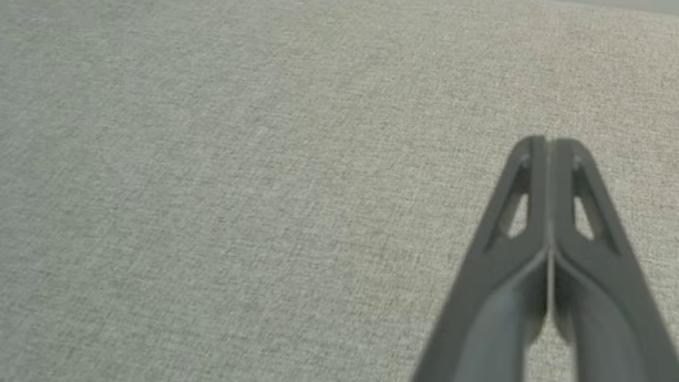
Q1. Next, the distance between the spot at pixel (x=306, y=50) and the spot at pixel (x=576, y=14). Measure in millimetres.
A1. 185 millimetres.

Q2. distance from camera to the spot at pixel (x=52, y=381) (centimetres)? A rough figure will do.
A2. 26 centimetres.

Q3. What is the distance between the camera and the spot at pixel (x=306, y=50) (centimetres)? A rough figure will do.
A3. 39 centimetres.

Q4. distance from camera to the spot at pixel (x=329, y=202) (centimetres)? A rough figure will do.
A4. 30 centimetres.

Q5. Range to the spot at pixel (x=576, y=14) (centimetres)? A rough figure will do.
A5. 41 centimetres.

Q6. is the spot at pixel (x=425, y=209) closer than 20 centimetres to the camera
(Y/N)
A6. N.

